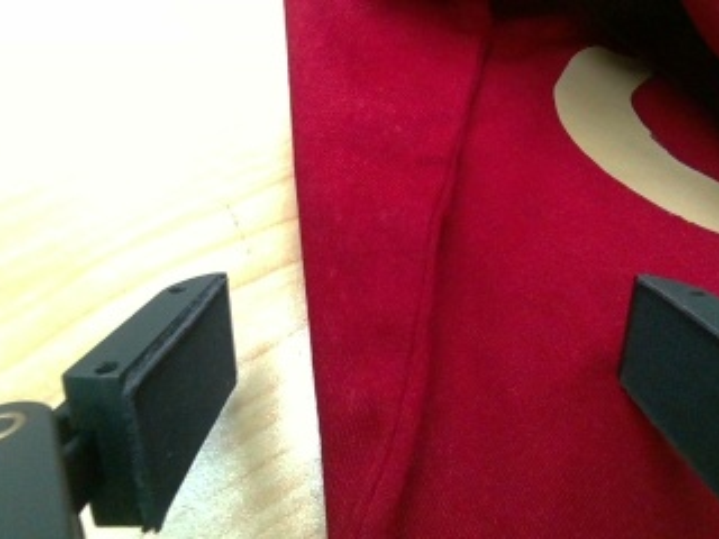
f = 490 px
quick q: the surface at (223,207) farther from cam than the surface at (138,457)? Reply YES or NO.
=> YES
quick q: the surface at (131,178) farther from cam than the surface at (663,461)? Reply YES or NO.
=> YES
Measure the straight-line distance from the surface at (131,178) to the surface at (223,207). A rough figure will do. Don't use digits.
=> three centimetres
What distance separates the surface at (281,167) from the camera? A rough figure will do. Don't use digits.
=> fourteen centimetres
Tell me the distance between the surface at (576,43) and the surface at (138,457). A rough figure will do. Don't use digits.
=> sixteen centimetres
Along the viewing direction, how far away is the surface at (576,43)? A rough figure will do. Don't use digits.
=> fifteen centimetres
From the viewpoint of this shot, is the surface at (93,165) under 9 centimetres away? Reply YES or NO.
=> NO
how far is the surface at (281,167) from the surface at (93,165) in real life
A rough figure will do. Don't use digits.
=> six centimetres
